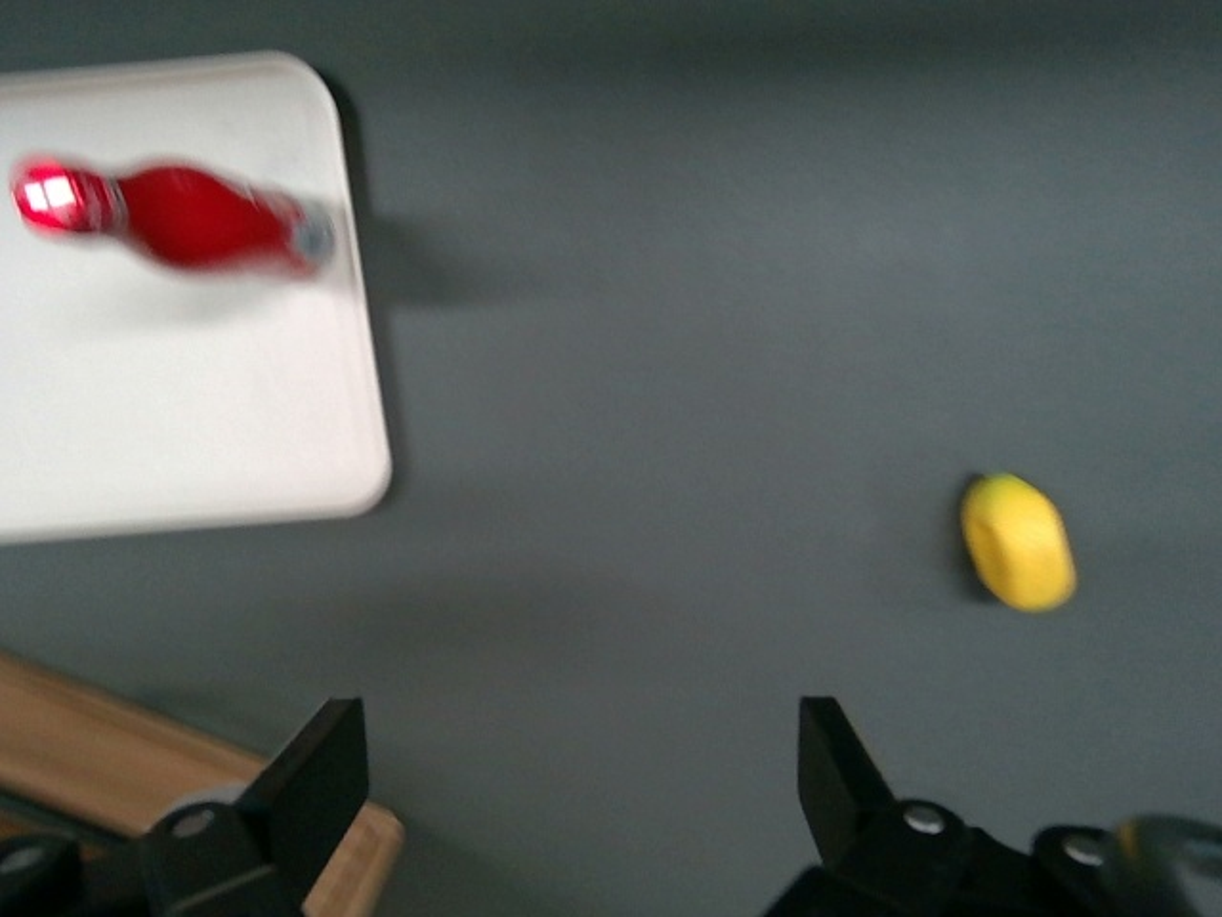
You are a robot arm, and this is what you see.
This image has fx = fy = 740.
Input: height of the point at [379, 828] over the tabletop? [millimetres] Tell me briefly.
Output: Measured up from the tabletop, the point at [379, 828] is at 17 millimeters.
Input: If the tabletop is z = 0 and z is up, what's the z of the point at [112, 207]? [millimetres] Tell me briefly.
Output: The point at [112, 207] is 160 millimeters above the tabletop.
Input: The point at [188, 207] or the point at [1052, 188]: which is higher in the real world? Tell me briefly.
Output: Of the point at [188, 207] and the point at [1052, 188], the point at [188, 207] is higher.
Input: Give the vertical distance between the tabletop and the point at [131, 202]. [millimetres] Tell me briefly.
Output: The point at [131, 202] is 148 millimeters above the tabletop.
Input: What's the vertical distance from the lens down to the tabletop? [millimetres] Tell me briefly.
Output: The lens's height over the tabletop is 455 millimeters.
